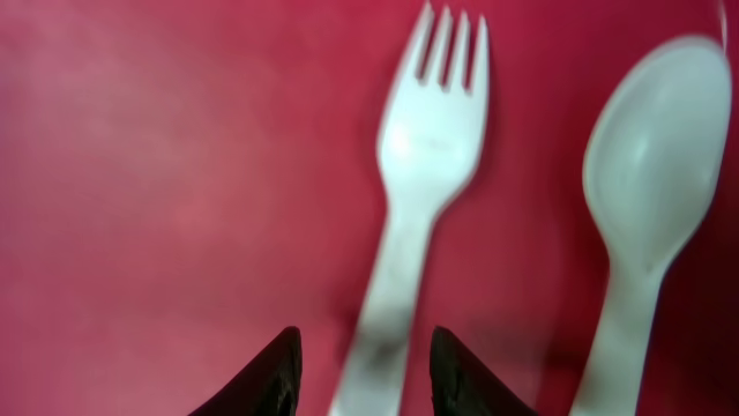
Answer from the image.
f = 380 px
[request] how much left or right till im lined up with the white fork @ (432, 128)
In centimeters, please.
[reply] Right 1.8 cm
[request] Robot, how far forward along the gripper's pointing direction is the white spoon @ (655, 148) from your fingertips? In centimeters, please.
[reply] 2.0 cm
[request] I'd like to know the vertical offset, gripper frame, from my fingers' line to the white spoon @ (655, 148). In centimeters, please.
[reply] Up 4.6 cm
[request] how far ahead along the gripper direction is the white fork @ (432, 128)
In centimeters, please.
[reply] 2.9 cm
[request] up or down, gripper frame, gripper line to the white fork @ (432, 128), how far
In centimeters, please.
[reply] Up 4.8 cm
